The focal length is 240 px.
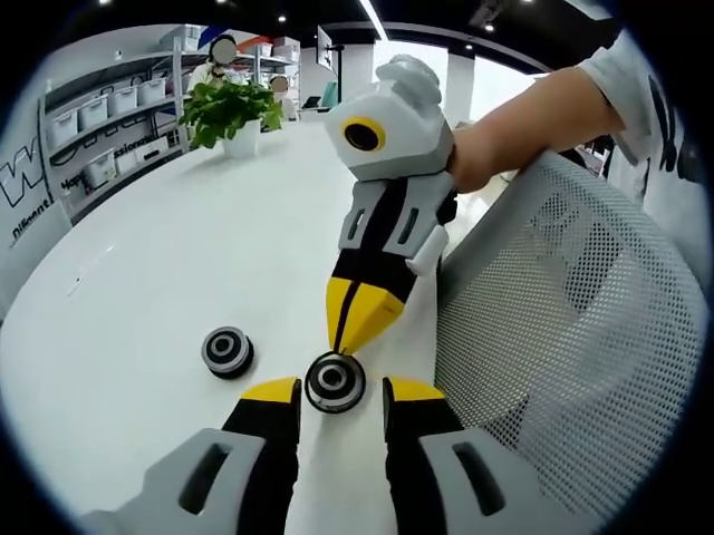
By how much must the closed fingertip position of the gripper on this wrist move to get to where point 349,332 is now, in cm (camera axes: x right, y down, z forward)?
(-0.6, -2.2, 2.1)

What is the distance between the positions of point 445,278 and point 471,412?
6.25 inches

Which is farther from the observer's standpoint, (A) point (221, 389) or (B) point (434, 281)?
(B) point (434, 281)

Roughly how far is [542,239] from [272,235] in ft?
1.035

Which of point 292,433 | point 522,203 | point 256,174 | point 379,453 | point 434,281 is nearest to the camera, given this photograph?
point 292,433

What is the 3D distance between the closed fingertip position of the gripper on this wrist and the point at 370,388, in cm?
5.7

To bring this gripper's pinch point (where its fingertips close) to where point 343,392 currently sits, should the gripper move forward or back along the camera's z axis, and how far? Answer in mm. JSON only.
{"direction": "forward", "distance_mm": 28}

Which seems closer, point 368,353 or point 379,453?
point 379,453

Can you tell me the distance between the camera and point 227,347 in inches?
6.28

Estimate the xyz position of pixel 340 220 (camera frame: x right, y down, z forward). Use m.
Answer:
(-0.019, -0.077, 0.346)

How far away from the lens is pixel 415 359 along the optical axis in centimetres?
18.3

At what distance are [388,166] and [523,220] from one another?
146 mm

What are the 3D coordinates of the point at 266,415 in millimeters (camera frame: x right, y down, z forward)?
(-33, 55, 74)

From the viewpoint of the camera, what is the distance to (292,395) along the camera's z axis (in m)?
0.090

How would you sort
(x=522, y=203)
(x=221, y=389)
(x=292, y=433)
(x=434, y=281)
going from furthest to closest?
(x=434, y=281) → (x=522, y=203) → (x=221, y=389) → (x=292, y=433)

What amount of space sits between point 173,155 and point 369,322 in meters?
2.769

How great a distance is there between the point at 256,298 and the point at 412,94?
0.725 ft

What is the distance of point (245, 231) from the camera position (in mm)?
316

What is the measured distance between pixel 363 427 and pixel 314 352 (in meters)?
0.073

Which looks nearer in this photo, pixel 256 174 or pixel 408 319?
pixel 408 319

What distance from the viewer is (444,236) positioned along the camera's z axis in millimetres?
134

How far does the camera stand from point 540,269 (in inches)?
6.00

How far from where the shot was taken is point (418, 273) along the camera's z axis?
0.447 feet

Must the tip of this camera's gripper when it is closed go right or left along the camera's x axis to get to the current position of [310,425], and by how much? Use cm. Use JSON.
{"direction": "left", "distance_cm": 3.4}

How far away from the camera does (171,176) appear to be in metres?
0.595

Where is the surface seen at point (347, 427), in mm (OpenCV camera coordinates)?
(-4, 109, 139)

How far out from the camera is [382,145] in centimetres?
13.0
